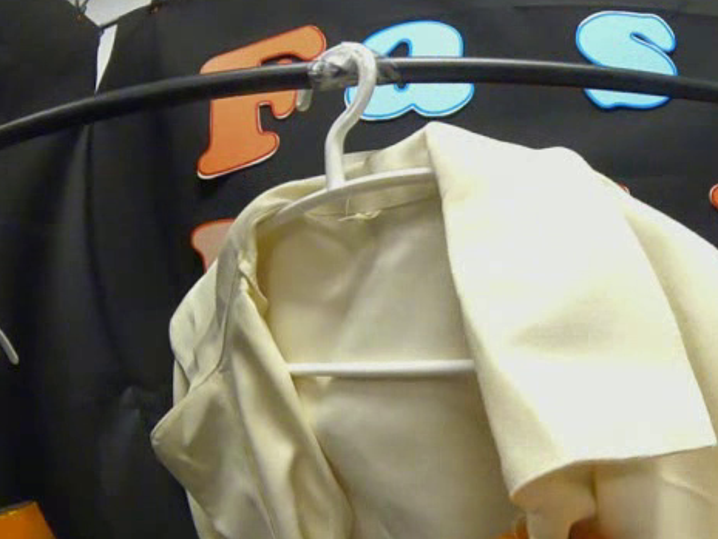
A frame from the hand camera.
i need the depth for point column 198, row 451 approximately 12.2 in
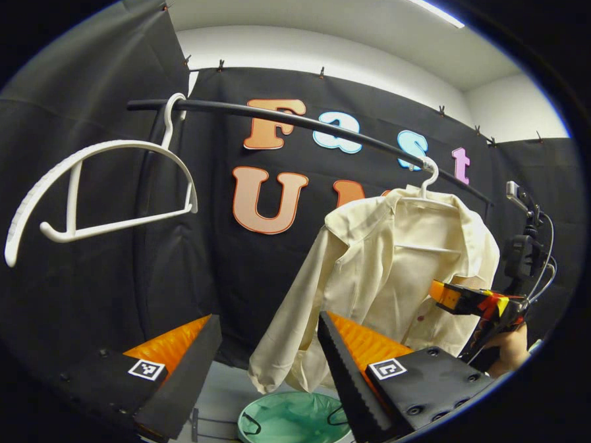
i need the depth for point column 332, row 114 approximately 36.7 in
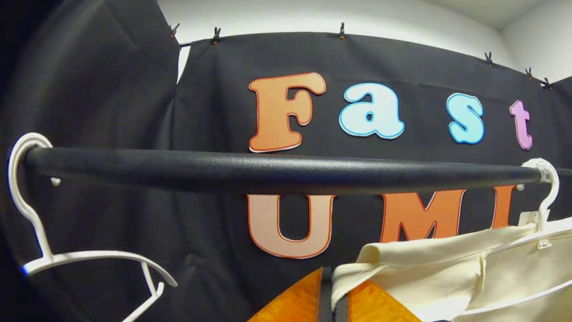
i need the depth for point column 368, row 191 approximately 3.8 in
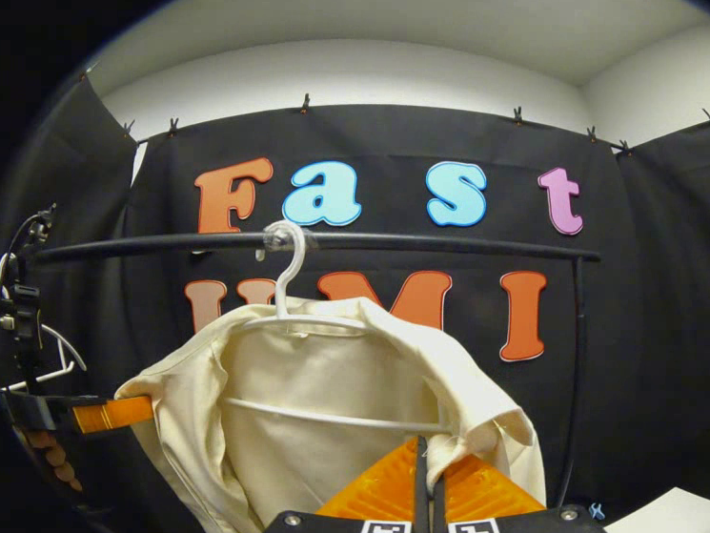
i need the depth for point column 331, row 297 approximately 33.6 in
